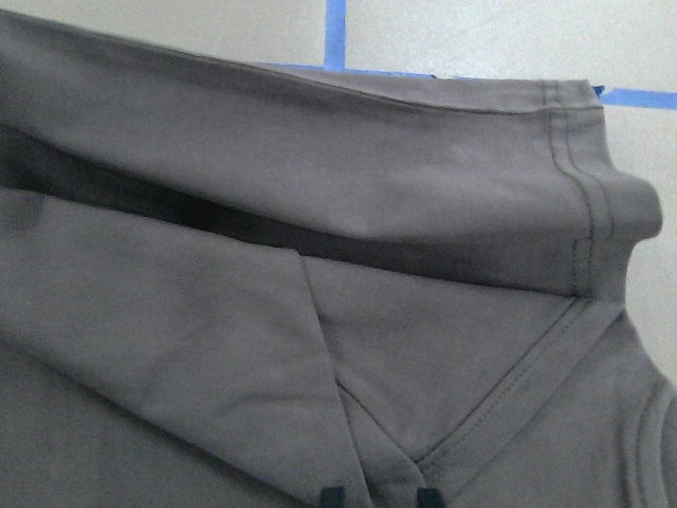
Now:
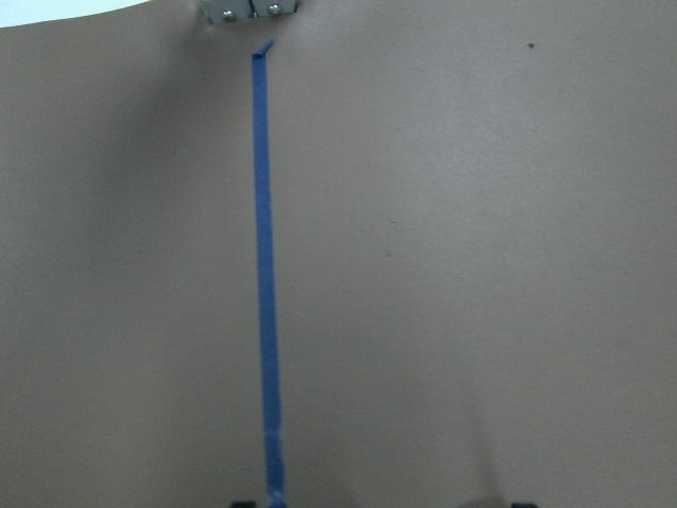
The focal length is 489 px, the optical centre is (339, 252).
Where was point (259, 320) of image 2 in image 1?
out of view
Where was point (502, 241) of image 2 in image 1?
out of view
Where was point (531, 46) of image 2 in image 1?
out of view
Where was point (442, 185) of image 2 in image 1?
out of view
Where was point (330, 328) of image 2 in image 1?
out of view
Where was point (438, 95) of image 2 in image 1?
out of view
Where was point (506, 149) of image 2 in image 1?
out of view
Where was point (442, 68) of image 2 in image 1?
out of view
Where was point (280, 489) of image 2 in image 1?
out of view
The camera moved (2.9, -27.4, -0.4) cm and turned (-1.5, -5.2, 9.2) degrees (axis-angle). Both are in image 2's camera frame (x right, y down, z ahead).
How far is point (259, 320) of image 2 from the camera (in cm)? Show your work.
In image 1: out of view, so can't triangulate
Estimated depth ≈ 28.4 cm
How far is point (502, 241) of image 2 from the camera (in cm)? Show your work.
In image 1: out of view, so can't triangulate
Estimated depth ≈ 28.9 cm
